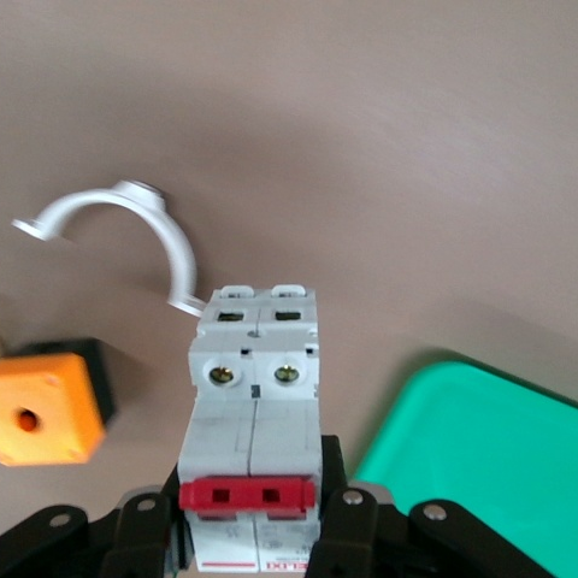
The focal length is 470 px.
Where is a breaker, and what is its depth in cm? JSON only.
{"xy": [251, 454], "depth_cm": 11.7}
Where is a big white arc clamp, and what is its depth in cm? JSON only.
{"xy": [134, 195], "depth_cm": 34.2}
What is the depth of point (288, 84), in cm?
31.9
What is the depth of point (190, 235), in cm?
35.9
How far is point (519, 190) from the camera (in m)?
0.33
